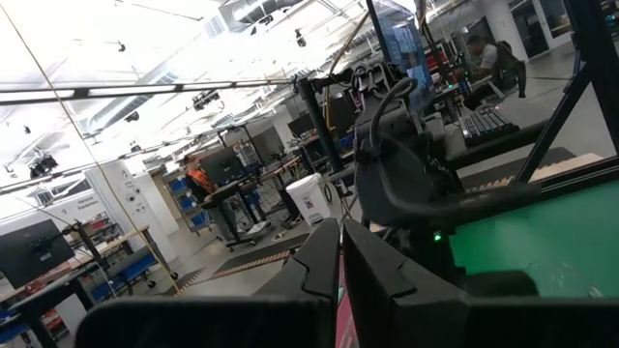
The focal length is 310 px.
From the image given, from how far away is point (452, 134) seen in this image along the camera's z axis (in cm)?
122.3

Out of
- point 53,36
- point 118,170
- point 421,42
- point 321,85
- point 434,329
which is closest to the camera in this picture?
point 434,329

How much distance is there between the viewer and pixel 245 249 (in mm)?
4481

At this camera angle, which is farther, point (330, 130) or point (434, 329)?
point (330, 130)

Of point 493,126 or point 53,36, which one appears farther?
point 53,36

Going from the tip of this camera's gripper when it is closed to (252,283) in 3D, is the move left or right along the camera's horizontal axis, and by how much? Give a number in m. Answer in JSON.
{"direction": "left", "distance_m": 0.621}

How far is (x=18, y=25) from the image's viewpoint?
2739mm

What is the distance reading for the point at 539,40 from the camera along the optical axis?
4.831 metres

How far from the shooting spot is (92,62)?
3500 millimetres

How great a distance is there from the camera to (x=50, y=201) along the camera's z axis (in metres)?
4.533

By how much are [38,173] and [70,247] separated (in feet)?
8.541

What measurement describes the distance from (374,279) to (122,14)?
4176mm

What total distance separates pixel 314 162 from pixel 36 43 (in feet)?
11.344

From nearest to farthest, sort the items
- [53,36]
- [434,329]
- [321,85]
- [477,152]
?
[434,329] → [477,152] → [321,85] → [53,36]

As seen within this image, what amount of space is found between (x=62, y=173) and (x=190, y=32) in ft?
9.567

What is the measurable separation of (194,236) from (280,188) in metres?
1.846

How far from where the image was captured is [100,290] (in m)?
3.014

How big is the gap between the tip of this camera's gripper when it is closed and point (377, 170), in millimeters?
164

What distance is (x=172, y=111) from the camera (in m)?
5.263

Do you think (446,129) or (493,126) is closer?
(493,126)

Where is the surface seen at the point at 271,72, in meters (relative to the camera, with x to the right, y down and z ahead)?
(-0.688, -1.745, 5.251)

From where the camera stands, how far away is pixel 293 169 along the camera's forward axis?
16.909ft

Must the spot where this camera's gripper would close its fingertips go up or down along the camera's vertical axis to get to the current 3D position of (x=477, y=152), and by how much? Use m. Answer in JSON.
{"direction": "up", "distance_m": 0.100}

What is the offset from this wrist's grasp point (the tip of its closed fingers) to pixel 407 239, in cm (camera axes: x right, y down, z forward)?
(8.1, 4.0, 19.0)

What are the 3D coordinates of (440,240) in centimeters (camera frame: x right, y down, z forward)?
(12.4, 6.1, 30.2)

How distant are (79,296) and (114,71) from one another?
2585 millimetres

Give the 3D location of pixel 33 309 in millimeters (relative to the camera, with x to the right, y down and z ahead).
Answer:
(-2221, 1058, 2473)
